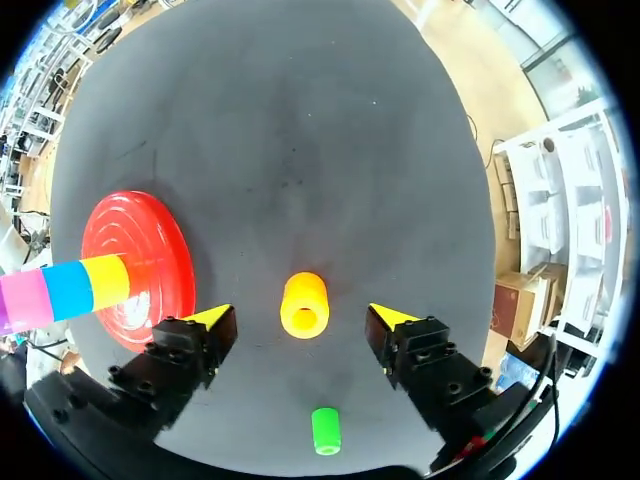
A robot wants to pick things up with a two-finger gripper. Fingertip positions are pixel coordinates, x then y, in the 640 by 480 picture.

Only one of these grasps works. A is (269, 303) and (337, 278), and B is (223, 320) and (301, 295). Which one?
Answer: A

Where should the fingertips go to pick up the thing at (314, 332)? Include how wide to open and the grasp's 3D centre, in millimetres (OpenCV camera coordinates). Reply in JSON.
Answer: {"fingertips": [[270, 295], [340, 301]], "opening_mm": 48, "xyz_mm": [-2, 45, 141]}

